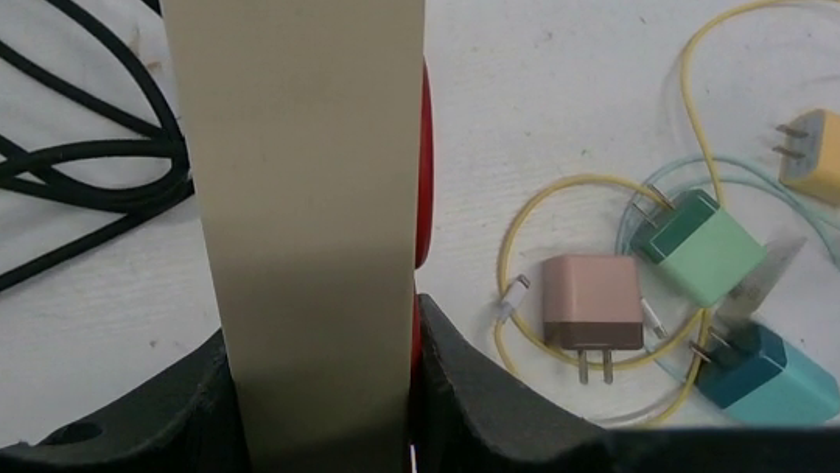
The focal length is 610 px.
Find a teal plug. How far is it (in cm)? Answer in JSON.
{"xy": [696, 243], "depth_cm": 28.4}
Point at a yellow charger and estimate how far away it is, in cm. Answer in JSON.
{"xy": [823, 165], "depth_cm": 31.2}
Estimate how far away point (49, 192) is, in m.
0.273
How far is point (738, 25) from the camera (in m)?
0.351
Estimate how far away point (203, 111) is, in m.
0.070
